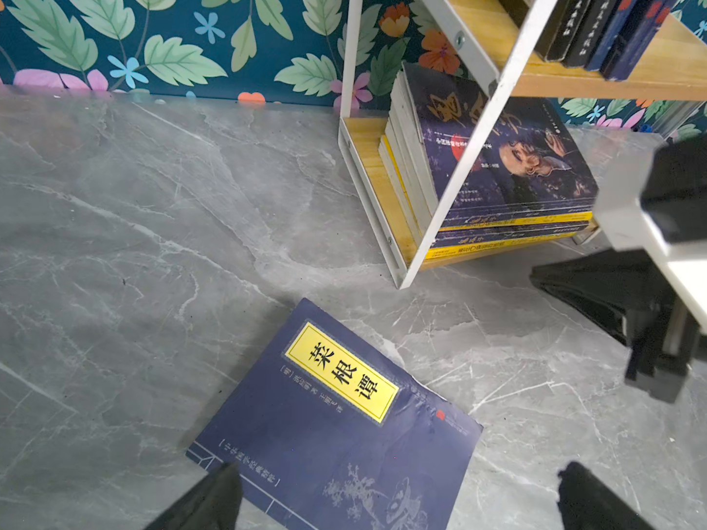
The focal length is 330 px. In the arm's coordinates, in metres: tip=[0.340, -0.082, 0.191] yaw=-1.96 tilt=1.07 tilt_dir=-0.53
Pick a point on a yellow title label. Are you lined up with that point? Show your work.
Yellow title label: pixel (315, 351)
Where the gripper would land if lowered vertically: (337, 512)
Offset right in the picture ~ -0.030 m
Offset up in the picture ~ 0.102 m
Picture right, in the arm's axes = (cos(yaw), sin(yaw)) = (cos(-1.96), sin(-1.96)) = (-0.379, -0.925)
Picture up, in the arm's axes = (-sin(yaw), cos(yaw)) = (0.925, -0.379)
Move = offset right * picture right + offset up * picture up = -0.030 * (-0.379, -0.925) + 0.102 * (0.925, -0.379) = (0.106, -0.011) m
New position = tip + move = (0.340, -0.082) + (0.106, -0.011) = (0.446, -0.093) m
Length of the move = sqrt(0.106**2 + (-0.011)**2) = 0.107 m
Lined up (within 0.02 m)? 0.107 >= 0.02, so no
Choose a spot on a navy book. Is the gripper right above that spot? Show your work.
Navy book: pixel (351, 447)
Where the gripper would land if lowered vertically: (337, 512)
Offset right in the picture ~ 0.006 m
Offset up in the picture ~ 0.039 m
Picture right, in the arm's axes = (cos(yaw), sin(yaw)) = (cos(-1.96), sin(-1.96)) = (-0.379, -0.925)
Picture up, in the arm's axes = (-sin(yaw), cos(yaw)) = (0.925, -0.379)
Move = offset right * picture right + offset up * picture up = 0.006 * (-0.379, -0.925) + 0.039 * (0.925, -0.379) = (0.034, -0.020) m
New position = tip + move = (0.340, -0.082) + (0.034, -0.020) = (0.374, -0.102) m
Length of the move = sqrt(0.034**2 + (-0.020)**2) = 0.039 m
Lined up (within 0.02 m)? 0.039 >= 0.02, so no
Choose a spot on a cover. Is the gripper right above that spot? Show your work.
Cover: pixel (529, 177)
Where the gripper would land if lowered vertically: (337, 512)
Offset right in the picture ~ 0.156 m
Offset up in the picture ~ 0.267 m
Picture right, in the arm's axes = (cos(yaw), sin(yaw)) = (cos(-1.96), sin(-1.96)) = (-0.379, -0.925)
Picture up, in the arm's axes = (-sin(yaw), cos(yaw)) = (0.925, -0.379)
Move = offset right * picture right + offset up * picture up = 0.156 * (-0.379, -0.925) + 0.267 * (0.925, -0.379) = (0.188, -0.245) m
New position = tip + move = (0.340, -0.082) + (0.188, -0.245) = (0.528, -0.327) m
Length of the move = sqrt(0.188**2 + (-0.245)**2) = 0.309 m
Lined up (within 0.02 m)? 0.309 >= 0.02, so no
